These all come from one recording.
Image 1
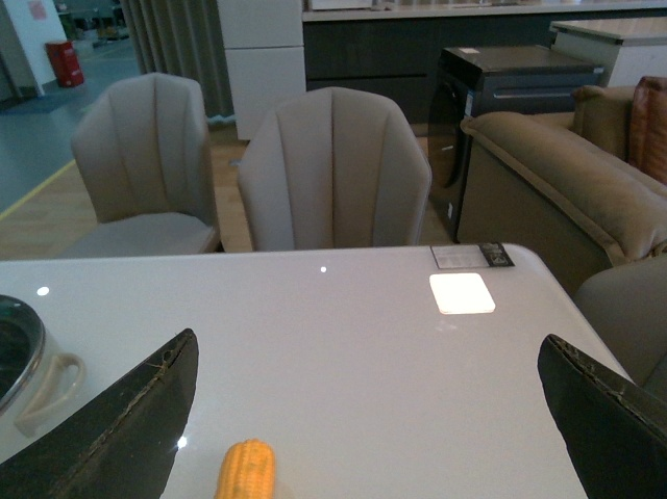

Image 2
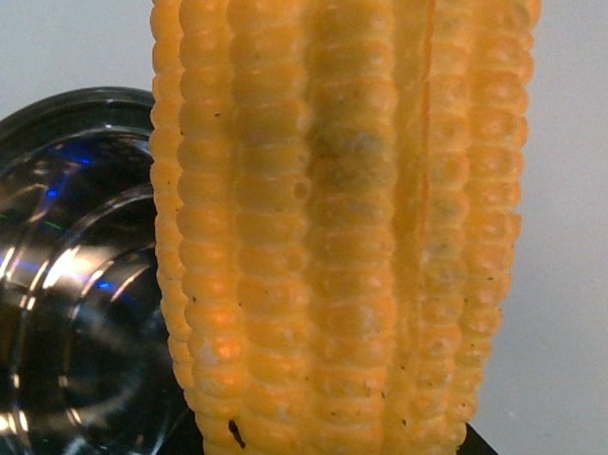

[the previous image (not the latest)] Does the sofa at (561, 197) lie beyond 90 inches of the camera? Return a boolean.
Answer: false
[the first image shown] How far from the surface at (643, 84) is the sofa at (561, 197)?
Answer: roughly 20.5 inches
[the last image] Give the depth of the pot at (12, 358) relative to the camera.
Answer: roughly 12.5 inches
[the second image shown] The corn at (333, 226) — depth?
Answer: roughly 2.4 inches
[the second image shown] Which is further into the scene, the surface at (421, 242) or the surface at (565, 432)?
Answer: the surface at (565, 432)
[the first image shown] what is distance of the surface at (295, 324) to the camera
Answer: roughly 24.6 inches
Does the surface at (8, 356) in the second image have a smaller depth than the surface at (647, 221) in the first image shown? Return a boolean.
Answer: true
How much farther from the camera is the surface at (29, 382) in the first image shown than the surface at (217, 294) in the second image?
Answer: 11.6 inches
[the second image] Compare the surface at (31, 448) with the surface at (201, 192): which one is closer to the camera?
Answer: the surface at (201, 192)
